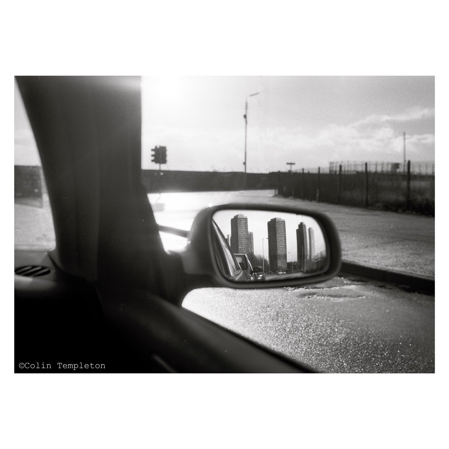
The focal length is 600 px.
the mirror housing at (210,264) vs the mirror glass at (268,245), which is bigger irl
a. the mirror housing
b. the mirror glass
a.
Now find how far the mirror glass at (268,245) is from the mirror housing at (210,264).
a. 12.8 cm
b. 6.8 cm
a.
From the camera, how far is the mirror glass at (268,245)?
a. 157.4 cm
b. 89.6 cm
b.
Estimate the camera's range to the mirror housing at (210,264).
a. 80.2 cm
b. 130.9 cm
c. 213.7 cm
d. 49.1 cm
a.
